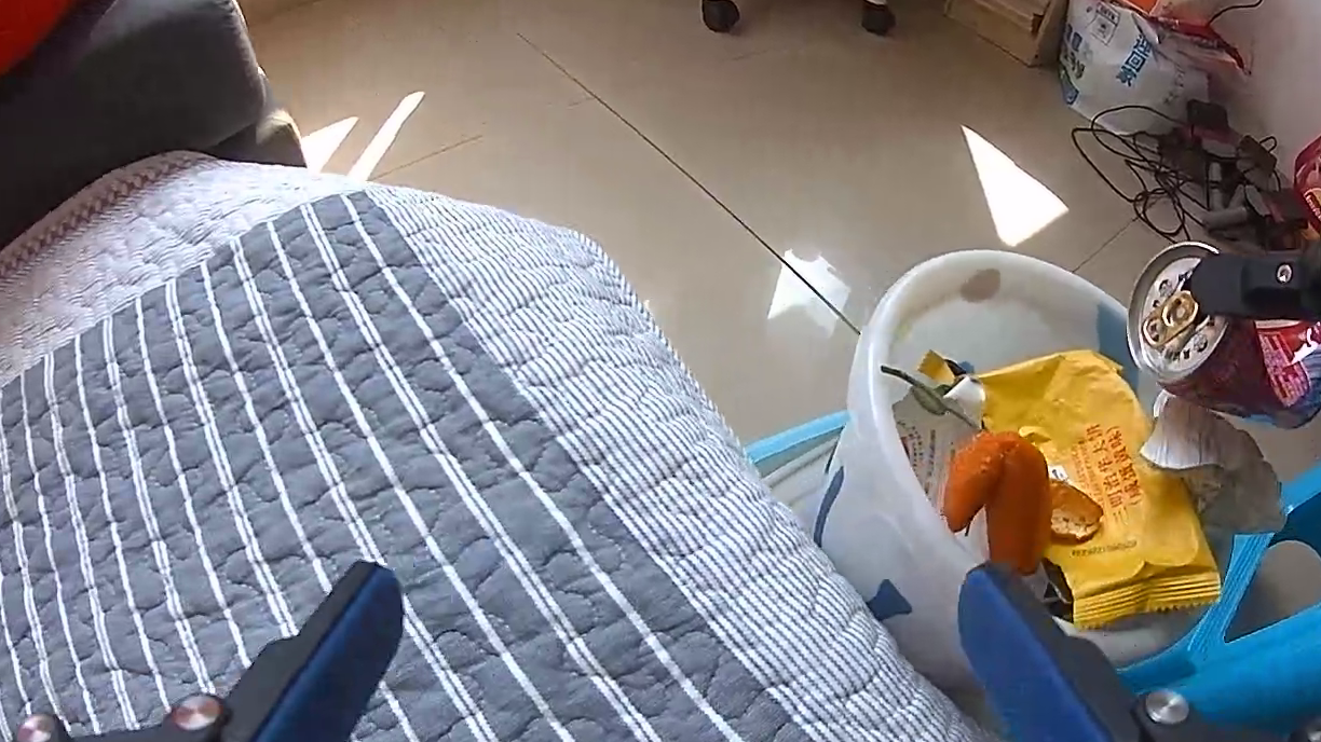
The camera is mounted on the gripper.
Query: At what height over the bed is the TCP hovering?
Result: 9.0 cm
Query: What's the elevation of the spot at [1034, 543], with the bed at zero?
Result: 3.9 cm
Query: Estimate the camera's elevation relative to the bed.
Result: 21.8 cm
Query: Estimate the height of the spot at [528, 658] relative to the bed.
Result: 0.0 cm
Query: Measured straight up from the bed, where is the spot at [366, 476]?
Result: 0.0 cm
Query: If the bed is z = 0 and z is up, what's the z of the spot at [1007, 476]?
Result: 5.7 cm
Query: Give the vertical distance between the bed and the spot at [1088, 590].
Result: 4.1 cm
